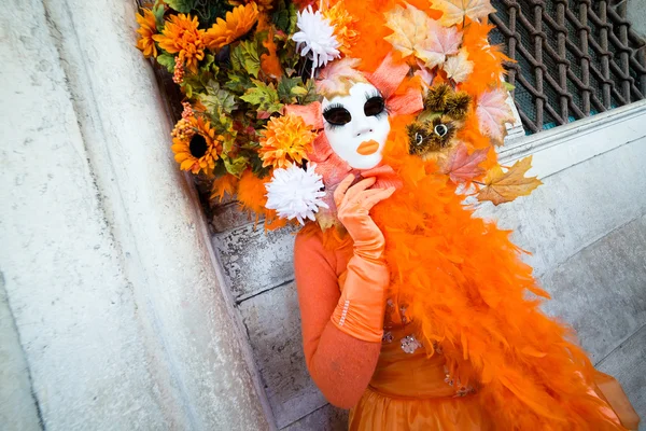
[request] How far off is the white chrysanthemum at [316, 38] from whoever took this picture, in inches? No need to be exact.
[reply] Somewhere near 36 inches.
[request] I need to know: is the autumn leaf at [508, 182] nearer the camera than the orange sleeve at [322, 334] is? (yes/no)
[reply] no
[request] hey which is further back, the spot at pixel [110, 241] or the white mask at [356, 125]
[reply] The white mask at [356, 125], it's more distant.
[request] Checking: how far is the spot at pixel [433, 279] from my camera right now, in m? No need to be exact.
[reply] Roughly 0.92 meters from the viewpoint.
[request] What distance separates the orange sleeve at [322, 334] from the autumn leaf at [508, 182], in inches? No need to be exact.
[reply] roughly 24 inches
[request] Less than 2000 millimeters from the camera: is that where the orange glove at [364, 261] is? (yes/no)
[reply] yes
